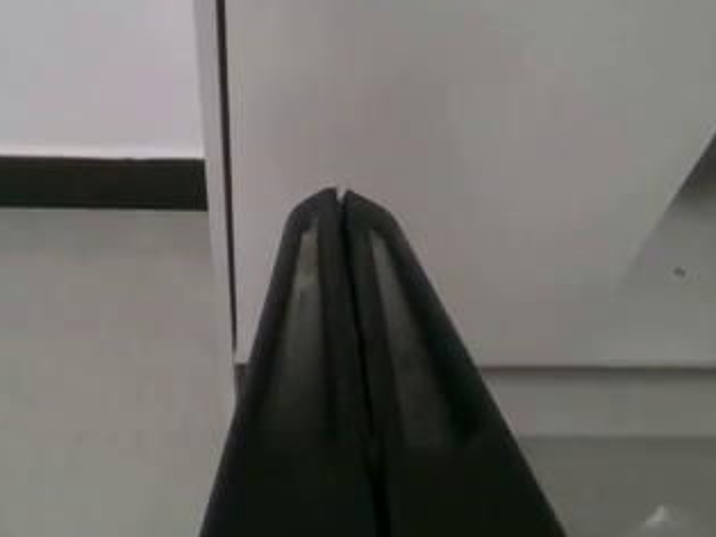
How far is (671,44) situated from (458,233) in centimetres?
12.9

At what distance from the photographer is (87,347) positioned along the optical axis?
601 millimetres

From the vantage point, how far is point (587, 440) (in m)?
0.624

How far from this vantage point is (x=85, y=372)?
589 millimetres

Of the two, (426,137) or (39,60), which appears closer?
(426,137)

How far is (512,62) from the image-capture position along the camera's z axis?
29.4cm

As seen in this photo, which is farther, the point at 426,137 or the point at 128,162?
the point at 128,162

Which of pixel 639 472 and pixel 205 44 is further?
pixel 639 472

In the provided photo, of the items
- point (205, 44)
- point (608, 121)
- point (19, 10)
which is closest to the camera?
point (205, 44)

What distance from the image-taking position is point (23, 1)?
51.2 cm

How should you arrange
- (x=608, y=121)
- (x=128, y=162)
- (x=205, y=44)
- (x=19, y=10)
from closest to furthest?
(x=205, y=44) → (x=608, y=121) → (x=19, y=10) → (x=128, y=162)

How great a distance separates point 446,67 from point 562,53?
0.045 meters

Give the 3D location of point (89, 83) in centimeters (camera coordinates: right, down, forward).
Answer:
(-21.7, -14.9, 57.1)

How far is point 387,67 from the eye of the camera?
0.290 meters

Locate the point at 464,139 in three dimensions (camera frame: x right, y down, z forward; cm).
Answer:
(4.5, -5.6, 32.6)

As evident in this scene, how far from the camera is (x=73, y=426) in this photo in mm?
565

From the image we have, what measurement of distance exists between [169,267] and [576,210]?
1.280 feet

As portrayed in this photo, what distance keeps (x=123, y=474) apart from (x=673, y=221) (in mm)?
450

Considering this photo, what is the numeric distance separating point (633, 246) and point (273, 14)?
0.765 feet

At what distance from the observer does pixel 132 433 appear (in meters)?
0.570

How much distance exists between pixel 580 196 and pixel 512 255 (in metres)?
0.050

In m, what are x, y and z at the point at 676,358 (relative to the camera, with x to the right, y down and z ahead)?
(0.207, 0.059, 0.512)

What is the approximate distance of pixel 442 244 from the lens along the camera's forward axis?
0.384 meters
